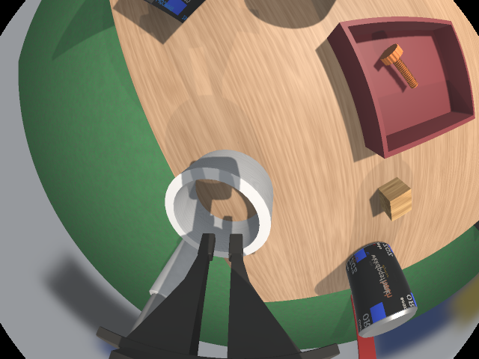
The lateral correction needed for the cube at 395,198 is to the right.
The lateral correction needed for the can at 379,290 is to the right.
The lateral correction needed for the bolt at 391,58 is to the right.
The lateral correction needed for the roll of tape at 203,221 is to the left.
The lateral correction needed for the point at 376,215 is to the right.
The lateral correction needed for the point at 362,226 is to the right.
